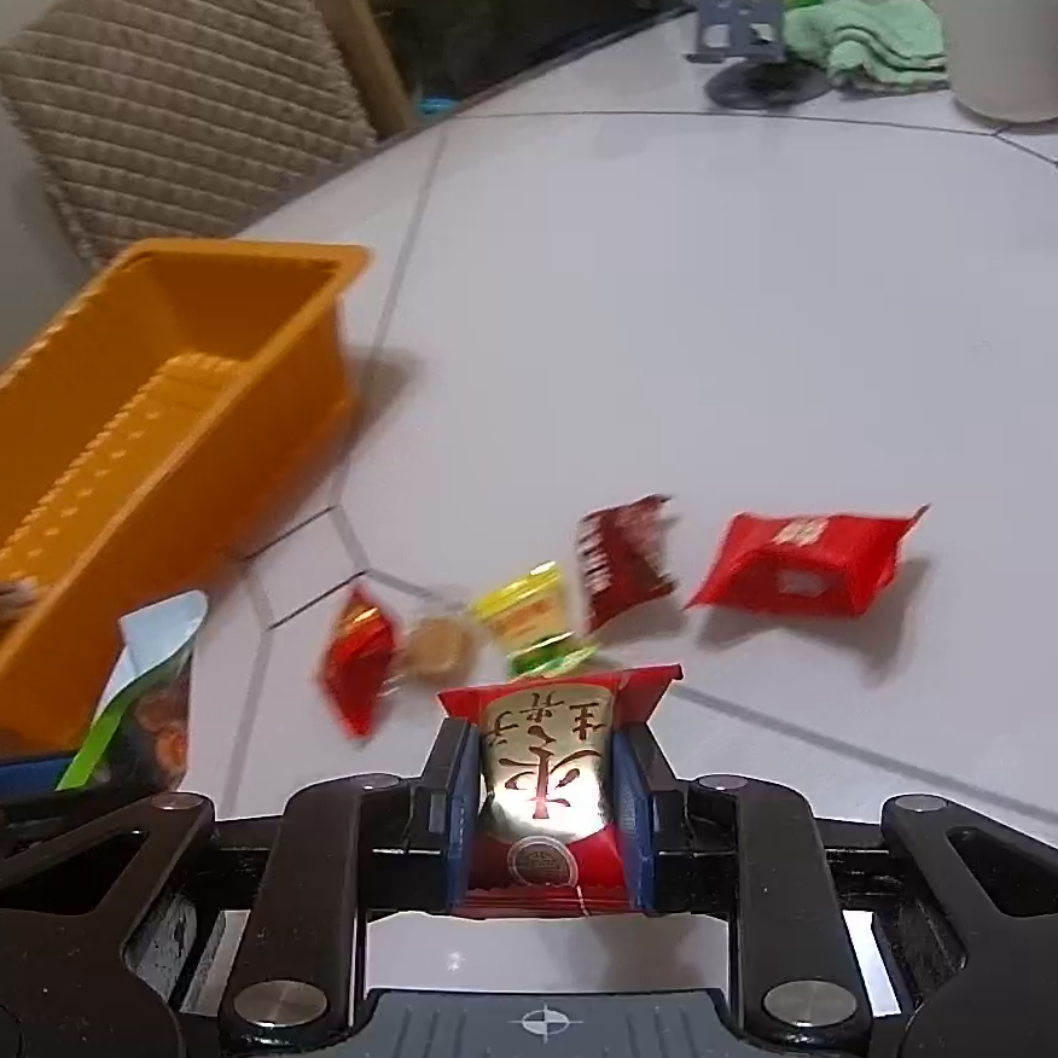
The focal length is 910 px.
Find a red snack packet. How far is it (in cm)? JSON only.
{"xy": [818, 565], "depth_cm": 25.3}
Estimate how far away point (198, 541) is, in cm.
36.9
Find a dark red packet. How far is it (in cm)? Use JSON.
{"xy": [622, 548], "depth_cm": 30.0}
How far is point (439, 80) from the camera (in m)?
1.279
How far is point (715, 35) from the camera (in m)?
0.492
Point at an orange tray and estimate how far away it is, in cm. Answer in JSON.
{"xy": [112, 461], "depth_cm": 46.3}
